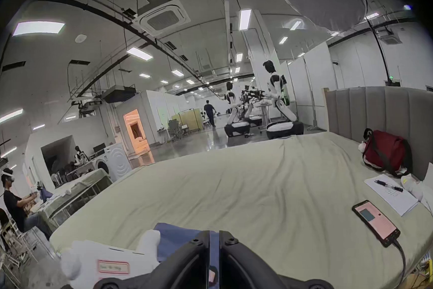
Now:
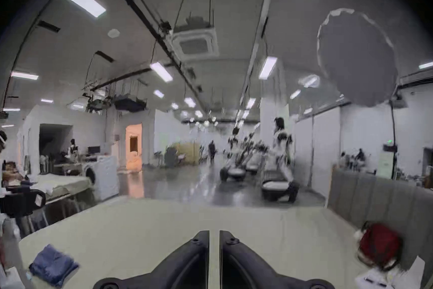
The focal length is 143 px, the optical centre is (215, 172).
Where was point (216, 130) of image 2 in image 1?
[213, 93]
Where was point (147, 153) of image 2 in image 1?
[151, 133]
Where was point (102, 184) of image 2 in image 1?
[115, 169]
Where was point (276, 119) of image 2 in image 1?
[264, 63]
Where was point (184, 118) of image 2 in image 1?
[177, 90]
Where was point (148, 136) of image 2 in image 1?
[147, 117]
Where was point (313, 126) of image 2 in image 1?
[306, 68]
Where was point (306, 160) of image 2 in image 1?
[307, 101]
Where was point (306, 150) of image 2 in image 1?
[305, 92]
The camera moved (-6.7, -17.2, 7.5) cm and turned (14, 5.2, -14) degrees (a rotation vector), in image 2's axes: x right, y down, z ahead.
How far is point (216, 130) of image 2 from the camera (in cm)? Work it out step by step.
Same point in image 1: (213, 93)
Lens distortion: too large to triangulate
Depth ≈ 768.9 cm
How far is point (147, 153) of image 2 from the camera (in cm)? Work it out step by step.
Same point in image 1: (151, 133)
Lens distortion: too large to triangulate
Depth ≈ 681.4 cm
